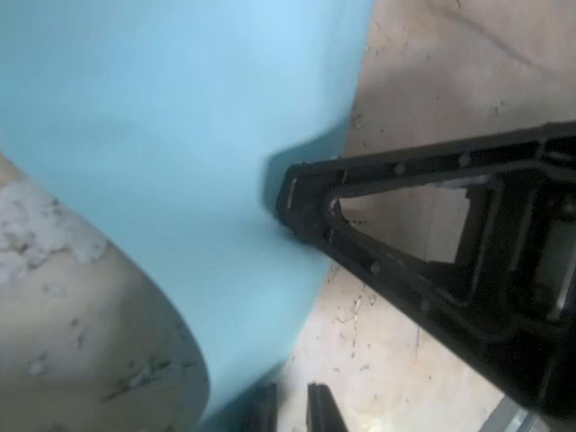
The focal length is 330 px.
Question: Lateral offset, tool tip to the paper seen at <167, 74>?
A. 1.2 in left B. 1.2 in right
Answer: A

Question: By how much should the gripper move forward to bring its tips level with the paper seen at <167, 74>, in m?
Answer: 0.021 m

